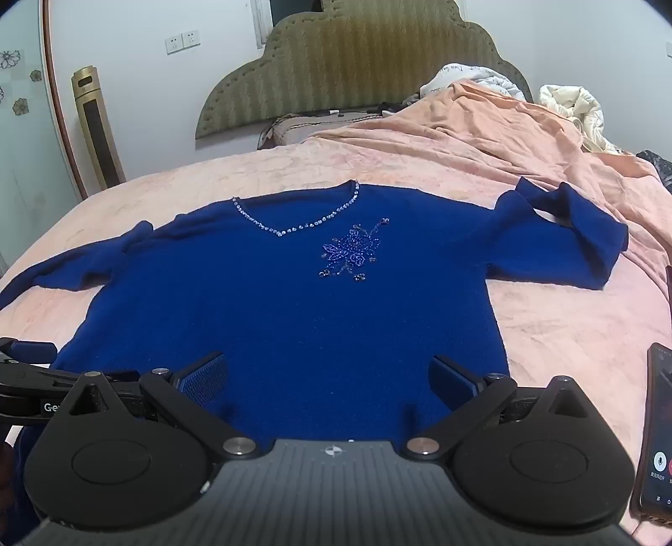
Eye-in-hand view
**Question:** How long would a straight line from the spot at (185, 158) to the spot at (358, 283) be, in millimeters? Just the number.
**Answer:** 1459

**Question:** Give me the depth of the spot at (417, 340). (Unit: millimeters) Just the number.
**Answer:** 211

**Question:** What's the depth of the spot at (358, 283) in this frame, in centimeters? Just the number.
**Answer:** 27.1

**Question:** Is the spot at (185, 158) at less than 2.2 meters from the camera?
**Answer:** Yes

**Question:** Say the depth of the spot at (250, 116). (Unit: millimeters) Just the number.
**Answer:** 1307

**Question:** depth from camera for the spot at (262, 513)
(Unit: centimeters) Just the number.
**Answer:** 4.0

